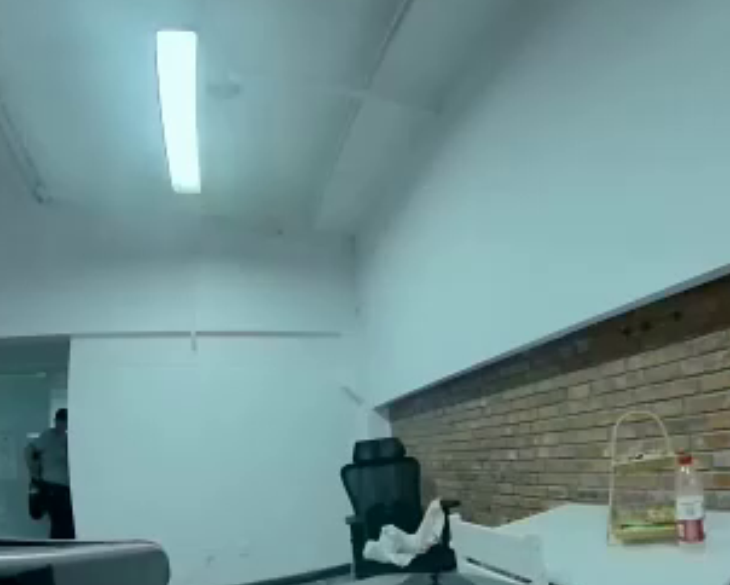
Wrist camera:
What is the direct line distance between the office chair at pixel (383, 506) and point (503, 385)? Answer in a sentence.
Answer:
From the office chair at pixel (383, 506) to point (503, 385) it is 1.05 m.
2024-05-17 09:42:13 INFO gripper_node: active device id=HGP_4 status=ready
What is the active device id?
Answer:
The active device id is HGP_4.
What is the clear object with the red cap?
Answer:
A plastic bottle
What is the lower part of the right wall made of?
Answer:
It looks like brown brick.
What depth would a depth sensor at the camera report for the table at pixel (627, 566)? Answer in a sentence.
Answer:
The distance from the camera to the table at pixel (627, 566) is 0.48 m.
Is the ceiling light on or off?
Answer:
The ceiling light is on.
